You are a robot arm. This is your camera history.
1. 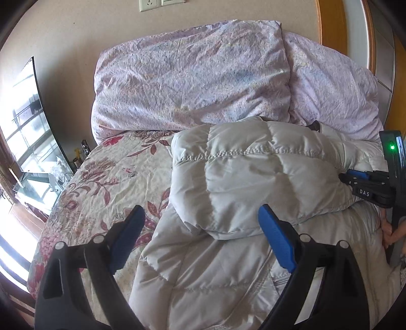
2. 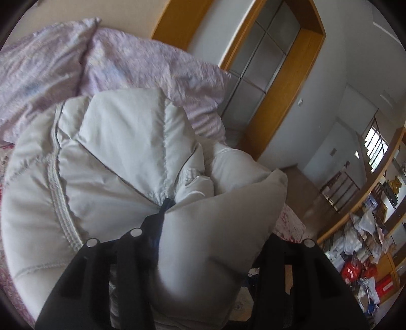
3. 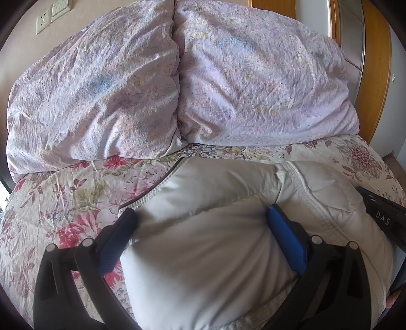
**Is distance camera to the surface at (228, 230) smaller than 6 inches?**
yes

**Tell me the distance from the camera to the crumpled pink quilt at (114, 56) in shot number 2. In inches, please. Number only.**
11.9

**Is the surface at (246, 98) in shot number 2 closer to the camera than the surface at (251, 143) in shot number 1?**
no

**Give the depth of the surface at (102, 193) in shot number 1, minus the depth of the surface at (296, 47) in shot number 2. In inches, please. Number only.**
-27.9

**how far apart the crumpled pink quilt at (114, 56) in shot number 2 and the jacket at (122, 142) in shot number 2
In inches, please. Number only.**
14.8

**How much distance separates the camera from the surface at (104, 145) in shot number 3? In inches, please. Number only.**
9.5

